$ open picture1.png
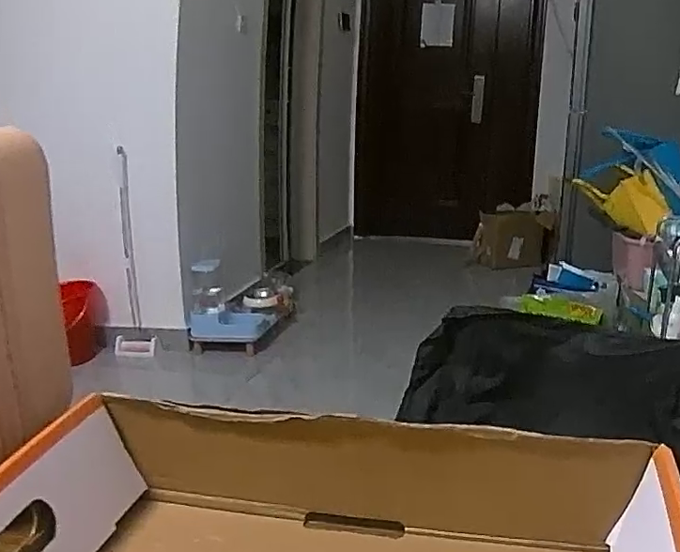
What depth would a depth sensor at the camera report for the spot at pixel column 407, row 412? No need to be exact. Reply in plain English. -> Estimated at 3 feet.
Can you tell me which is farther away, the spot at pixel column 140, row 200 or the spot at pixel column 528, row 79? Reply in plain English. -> The spot at pixel column 528, row 79 is deeper.
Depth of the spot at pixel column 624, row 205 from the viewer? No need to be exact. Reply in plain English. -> Somewhere near 8 feet.
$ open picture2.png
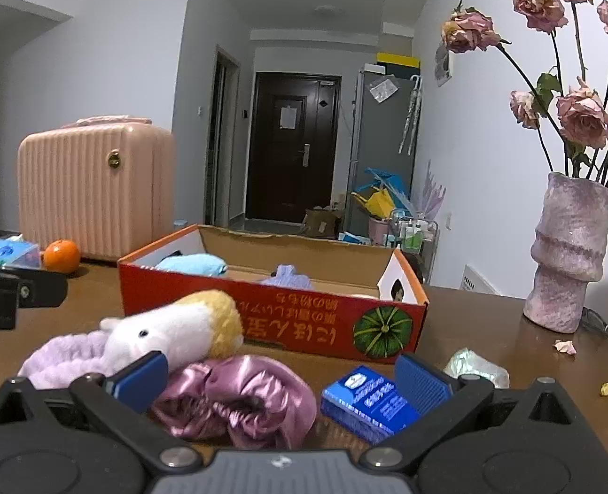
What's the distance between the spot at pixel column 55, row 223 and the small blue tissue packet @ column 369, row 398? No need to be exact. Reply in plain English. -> Just about 2 feet.
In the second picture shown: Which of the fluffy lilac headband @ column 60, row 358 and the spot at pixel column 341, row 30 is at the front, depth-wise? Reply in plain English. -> It's the fluffy lilac headband @ column 60, row 358.
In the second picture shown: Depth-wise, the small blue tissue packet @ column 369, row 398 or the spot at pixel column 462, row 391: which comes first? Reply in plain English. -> The spot at pixel column 462, row 391 is closer to the camera.
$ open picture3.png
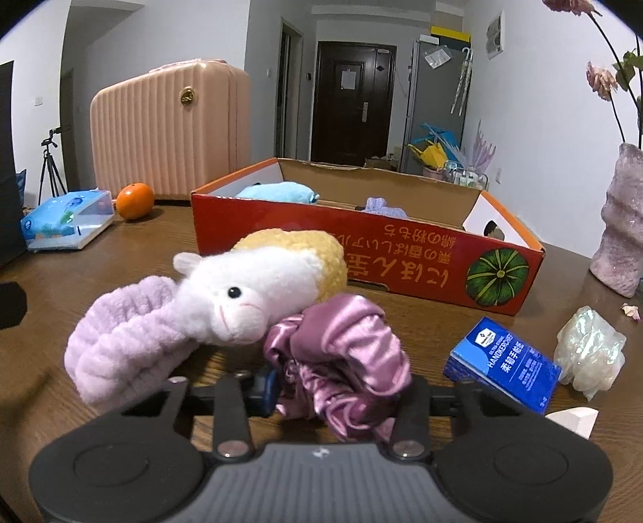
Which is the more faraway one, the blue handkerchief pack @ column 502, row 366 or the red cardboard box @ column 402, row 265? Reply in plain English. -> I think the red cardboard box.
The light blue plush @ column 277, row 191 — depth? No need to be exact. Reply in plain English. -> Looks like 1 foot.
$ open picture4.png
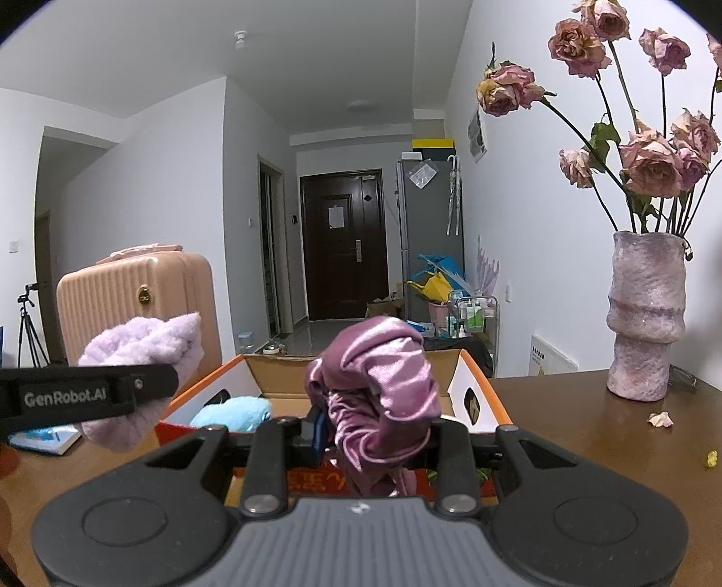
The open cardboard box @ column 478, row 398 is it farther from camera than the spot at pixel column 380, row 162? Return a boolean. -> False
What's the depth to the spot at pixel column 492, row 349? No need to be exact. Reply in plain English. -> 6 feet, roughly.
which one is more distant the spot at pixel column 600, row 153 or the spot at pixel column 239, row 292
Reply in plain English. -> I think the spot at pixel column 239, row 292.
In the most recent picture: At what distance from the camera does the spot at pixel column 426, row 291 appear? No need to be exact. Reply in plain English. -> Around 8 feet.
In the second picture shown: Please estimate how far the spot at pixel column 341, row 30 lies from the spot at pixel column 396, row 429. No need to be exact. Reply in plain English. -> Roughly 16 feet.
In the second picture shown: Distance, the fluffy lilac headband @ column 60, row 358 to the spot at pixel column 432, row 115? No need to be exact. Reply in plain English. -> 8 feet
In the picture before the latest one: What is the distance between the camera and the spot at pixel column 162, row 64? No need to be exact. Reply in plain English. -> Around 7 feet.
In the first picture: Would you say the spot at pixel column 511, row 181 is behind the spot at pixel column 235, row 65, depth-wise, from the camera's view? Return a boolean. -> True
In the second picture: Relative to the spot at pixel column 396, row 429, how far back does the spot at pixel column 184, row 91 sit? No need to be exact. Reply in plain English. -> 8 feet behind.
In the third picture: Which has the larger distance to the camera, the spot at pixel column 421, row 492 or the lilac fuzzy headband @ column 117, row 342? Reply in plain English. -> The lilac fuzzy headband @ column 117, row 342 is deeper.
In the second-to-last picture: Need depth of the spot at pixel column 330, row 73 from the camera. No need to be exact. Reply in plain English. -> It's 12 feet away.
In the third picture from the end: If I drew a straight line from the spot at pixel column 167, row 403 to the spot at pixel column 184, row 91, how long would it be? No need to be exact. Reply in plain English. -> approx 10 feet
